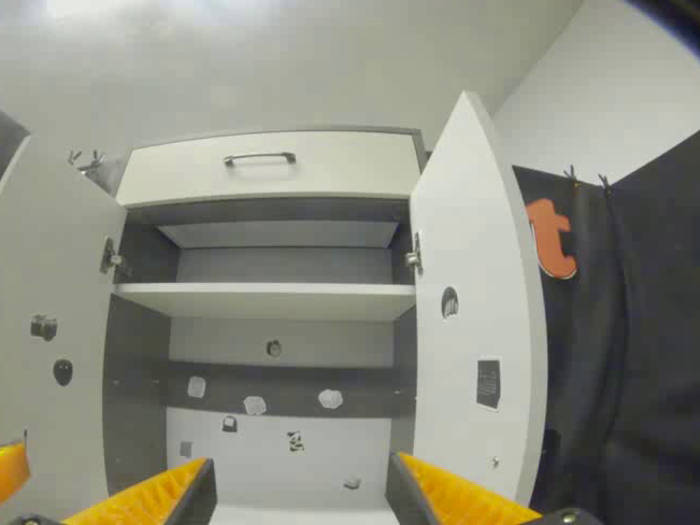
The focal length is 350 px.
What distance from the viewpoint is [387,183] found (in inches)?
20.56

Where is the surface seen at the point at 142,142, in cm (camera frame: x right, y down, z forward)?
(-37.9, -28.1, 54.6)

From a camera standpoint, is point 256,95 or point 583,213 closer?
point 583,213

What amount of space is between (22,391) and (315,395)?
0.540 metres

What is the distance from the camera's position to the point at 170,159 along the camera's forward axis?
1.709 feet

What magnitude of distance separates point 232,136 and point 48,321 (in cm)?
44.4

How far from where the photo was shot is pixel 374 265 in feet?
2.470

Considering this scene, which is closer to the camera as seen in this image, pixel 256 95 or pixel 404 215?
pixel 404 215

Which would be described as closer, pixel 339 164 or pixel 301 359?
pixel 339 164

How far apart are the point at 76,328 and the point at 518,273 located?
1.626 feet

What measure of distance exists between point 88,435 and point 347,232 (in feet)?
1.923

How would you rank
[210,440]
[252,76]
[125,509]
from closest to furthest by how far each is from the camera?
[125,509] < [210,440] < [252,76]

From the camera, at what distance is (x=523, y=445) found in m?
0.175

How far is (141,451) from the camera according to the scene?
0.458 metres

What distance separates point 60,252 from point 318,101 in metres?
2.120

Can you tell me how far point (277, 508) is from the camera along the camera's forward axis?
51.7 cm

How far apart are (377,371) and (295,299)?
288 mm

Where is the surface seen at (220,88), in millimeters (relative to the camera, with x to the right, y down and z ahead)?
(-719, -1248, 1785)

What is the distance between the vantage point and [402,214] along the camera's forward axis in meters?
0.562

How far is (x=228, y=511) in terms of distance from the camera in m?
0.457

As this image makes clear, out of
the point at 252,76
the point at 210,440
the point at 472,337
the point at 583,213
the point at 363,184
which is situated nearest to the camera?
the point at 472,337

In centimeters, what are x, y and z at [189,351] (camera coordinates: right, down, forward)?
(-34.4, 21.1, 66.4)

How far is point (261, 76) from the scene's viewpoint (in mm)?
1774
